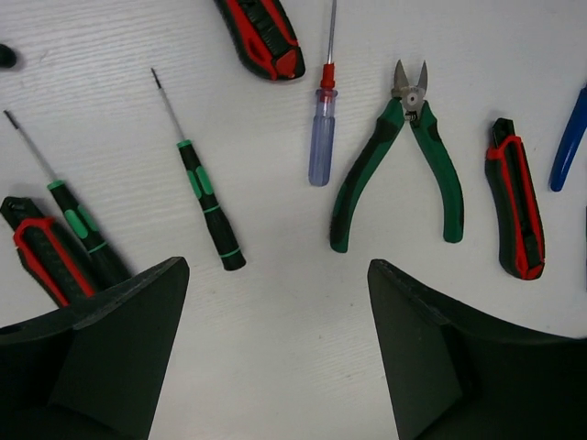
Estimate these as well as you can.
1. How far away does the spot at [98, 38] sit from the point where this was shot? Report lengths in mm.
219 millimetres.
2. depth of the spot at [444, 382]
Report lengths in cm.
7.6 centimetres.
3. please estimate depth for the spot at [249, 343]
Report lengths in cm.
29.7 centimetres.
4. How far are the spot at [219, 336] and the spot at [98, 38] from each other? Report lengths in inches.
8.9 inches.
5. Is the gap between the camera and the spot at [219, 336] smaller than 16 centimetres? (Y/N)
N.
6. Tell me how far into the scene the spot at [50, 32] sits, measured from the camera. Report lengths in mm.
212 millimetres.
